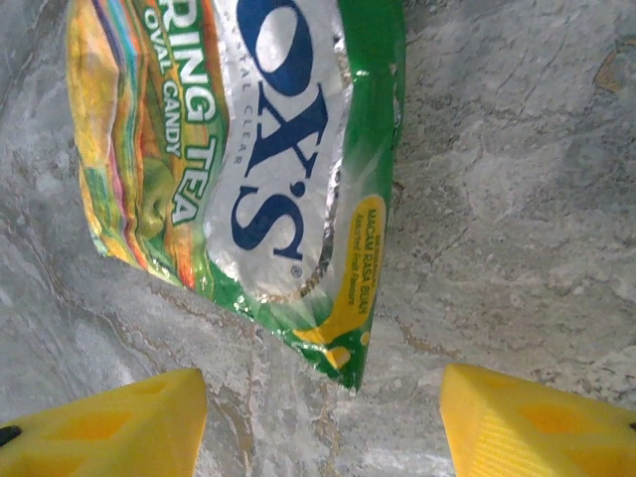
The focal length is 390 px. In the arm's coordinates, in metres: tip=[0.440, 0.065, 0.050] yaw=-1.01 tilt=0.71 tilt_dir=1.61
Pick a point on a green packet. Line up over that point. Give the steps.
Green packet: pixel (237, 121)
Where the gripper would land: (385, 343)
Gap right in the picture ≈ -0.017 m
Gap up in the picture ≈ 0.063 m
Picture right, in the arm's axes = (cos(yaw), sin(yaw)) = (cos(-1.01), sin(-1.01)) = (0.532, -0.847)
Picture up, in the arm's axes = (-sin(yaw), cos(yaw)) = (0.847, 0.532)
Move = gap right × picture right + gap up × picture up = -0.017 × (0.532, -0.847) + 0.063 × (0.847, 0.532) = (0.044, 0.048) m
Target = tip + move = (0.440, 0.065) + (0.044, 0.048) = (0.484, 0.113) m
Length of the move = √(0.044² + 0.048²) = 0.065 m
Lined up already (within 0.02 m)? 0.065 ≥ 0.02, so no
